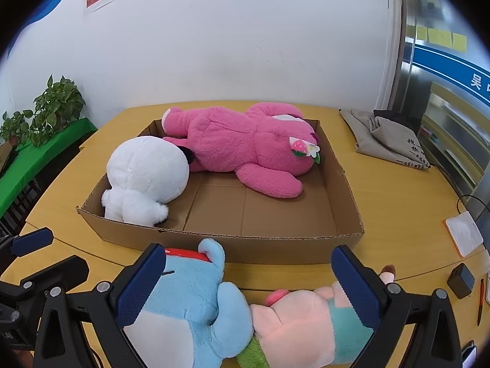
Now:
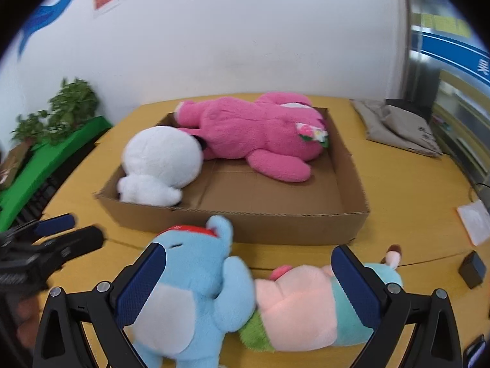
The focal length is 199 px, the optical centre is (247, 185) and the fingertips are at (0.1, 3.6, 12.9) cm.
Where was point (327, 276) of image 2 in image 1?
[324, 301]
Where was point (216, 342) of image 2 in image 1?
out of view
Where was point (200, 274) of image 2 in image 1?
[194, 302]
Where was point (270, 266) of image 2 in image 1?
[264, 287]
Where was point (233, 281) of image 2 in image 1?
[230, 308]
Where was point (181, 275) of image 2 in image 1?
[176, 304]
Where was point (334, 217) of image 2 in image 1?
[330, 239]
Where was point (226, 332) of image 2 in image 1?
[224, 357]
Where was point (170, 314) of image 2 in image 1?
[168, 345]
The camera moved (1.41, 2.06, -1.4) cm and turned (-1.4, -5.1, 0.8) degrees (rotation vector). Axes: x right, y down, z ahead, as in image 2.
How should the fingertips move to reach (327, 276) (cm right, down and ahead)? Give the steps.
Same point in image 1: (324, 301)
Lens distortion: too large to triangulate
Depth ≈ 18.0 cm
Right of the camera ≈ 8.3 cm
Down from the camera ≈ 9.5 cm
From the fingertips = (right, down, depth) - fingertips = (8.3, 9.5, 18.0) - (0.1, 3.6, 12.9) = (8.2, 5.9, 5.1) cm
If I closed now, would that point be between the fingertips? no
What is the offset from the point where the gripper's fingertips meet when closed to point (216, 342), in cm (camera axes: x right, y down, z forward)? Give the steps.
Same point in image 1: out of view, so can't triangulate
Depth ≈ 15.2 cm
Right of the camera ≈ -3.1 cm
Down from the camera ≈ 15.7 cm
From the fingertips = (right, down, depth) - fingertips = (-3.1, 15.7, 15.2) - (0.1, 3.6, 12.9) = (-3.2, 12.1, 2.3) cm
If I closed now, would that point be between the fingertips? no
